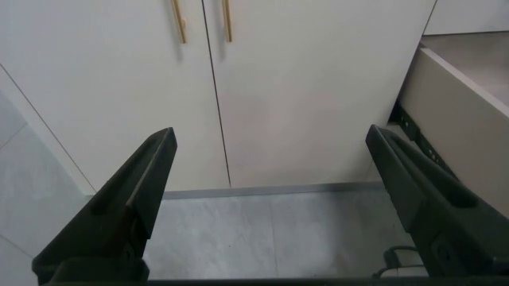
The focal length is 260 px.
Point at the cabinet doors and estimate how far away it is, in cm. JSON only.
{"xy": [302, 87], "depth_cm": 56.0}
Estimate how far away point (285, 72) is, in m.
0.533
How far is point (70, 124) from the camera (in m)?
0.568
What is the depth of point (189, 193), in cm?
83.7
